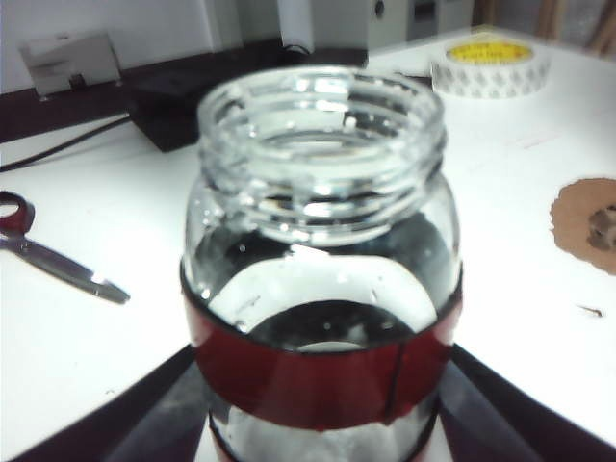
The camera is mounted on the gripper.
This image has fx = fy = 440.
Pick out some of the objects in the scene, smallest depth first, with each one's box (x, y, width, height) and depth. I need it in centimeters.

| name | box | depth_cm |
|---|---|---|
| brown cardboard piece | [551, 178, 65, 97] | 26.4 |
| red-handled scissors | [0, 191, 130, 112] | 29.2 |
| white tape roll | [431, 33, 119, 65] | 40.8 |

